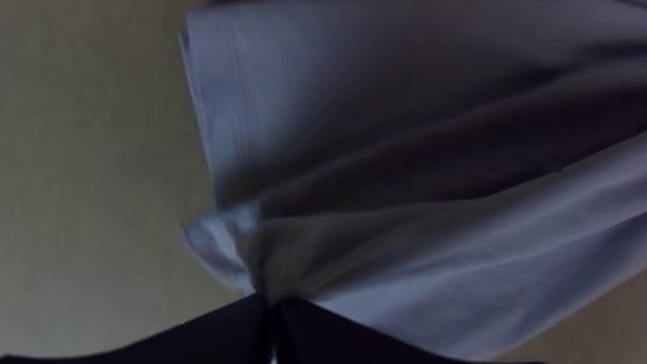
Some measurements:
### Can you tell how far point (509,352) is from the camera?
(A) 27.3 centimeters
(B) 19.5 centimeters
B

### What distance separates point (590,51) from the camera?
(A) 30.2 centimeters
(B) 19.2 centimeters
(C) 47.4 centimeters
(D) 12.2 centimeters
B

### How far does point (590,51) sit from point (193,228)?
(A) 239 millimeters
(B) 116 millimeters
A

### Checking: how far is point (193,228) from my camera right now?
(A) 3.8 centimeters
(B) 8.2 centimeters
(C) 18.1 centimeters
C

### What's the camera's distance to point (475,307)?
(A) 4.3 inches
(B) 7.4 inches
B

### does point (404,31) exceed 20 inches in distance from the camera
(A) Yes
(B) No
B

